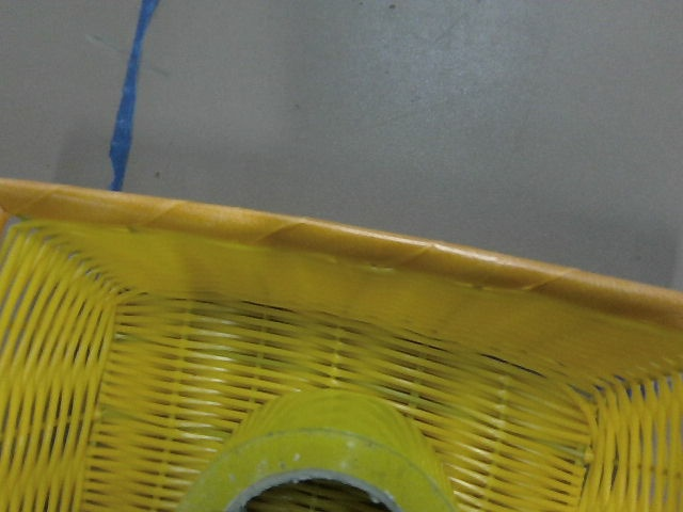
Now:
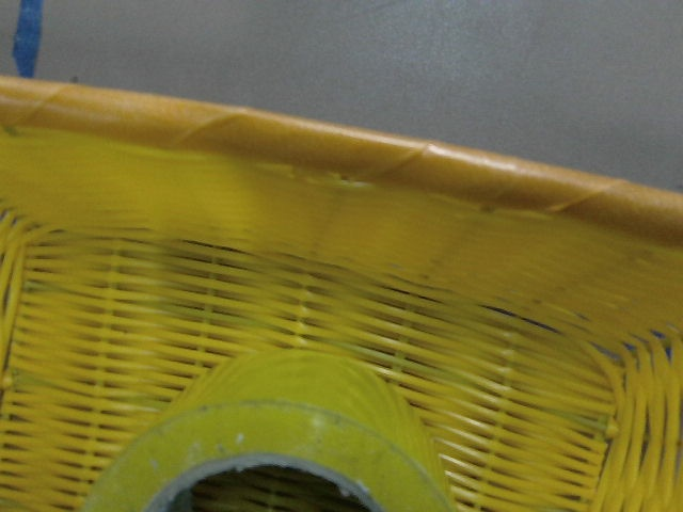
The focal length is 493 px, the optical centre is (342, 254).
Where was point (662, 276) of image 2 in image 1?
[613, 335]
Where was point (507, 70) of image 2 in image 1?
[497, 165]
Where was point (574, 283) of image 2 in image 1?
[550, 338]
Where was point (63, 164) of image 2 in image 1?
[164, 251]
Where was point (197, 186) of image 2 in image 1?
[263, 266]
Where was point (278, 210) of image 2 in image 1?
[321, 283]
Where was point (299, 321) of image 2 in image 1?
[333, 366]
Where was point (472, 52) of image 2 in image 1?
[469, 151]
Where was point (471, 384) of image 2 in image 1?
[472, 418]
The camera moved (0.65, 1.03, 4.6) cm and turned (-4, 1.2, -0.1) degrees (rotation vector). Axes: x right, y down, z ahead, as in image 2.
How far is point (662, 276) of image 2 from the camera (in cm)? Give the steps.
Same point in image 1: (613, 335)
Lens distortion: small
With the camera's turn undone = (613, 335) rotated by (4, -1.2, 0.1) degrees = (597, 300)
Parallax in x = 597 - 662 = -65 px
Pixels from centre = 597 - 342 = 255 px
Depth = (focal length · move right - pixels from centre · move ahead) / parallax = (493 · 0.65 - 255 · 4.6) / (-65) = (320.45 - 1173) / (-65) = -852.55 / (-65) = 13.1 cm
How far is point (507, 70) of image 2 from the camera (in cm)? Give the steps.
Same point in image 1: (497, 165)
Lens distortion: small
With the camera's turn undone = (497, 165) rotated by (4, -1.2, 0.1) degrees = (488, 130)
Parallax in y = 130 - 70 = 60 px
Pixels from centre = 130 - 254 = -124 px
Depth = (focal length · move down - pixels from centre · move ahead) / parallax = (493 · 1.03 - (-124) · 4.6) / 60 = (507.79 - (-570.4)) / 60 = 1078.19 / 60 = 18.0 cm
